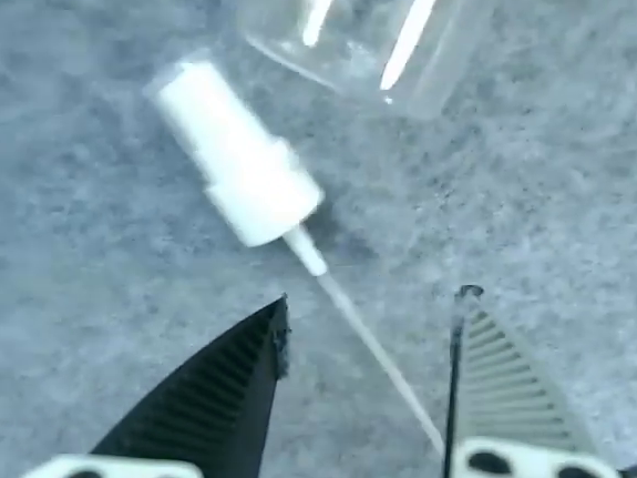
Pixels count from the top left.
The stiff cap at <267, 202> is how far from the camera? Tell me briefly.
The z-distance from the camera to the stiff cap at <267, 202> is 12 centimetres.
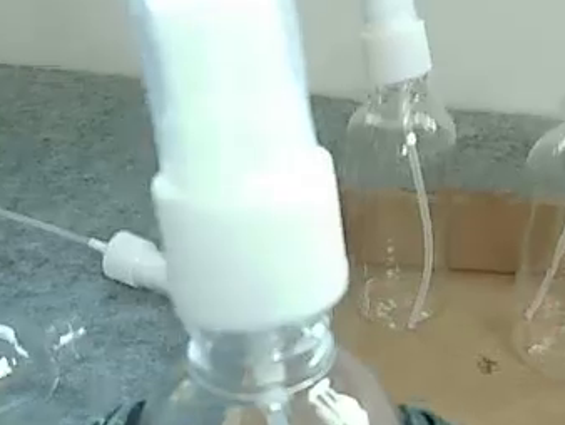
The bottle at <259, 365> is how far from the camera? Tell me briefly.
The z-distance from the camera to the bottle at <259, 365> is 9 centimetres.
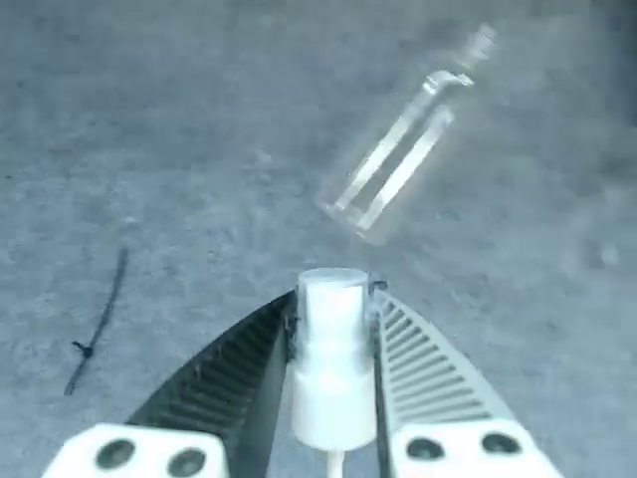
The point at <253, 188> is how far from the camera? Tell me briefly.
The z-distance from the camera to the point at <253, 188> is 25 centimetres.
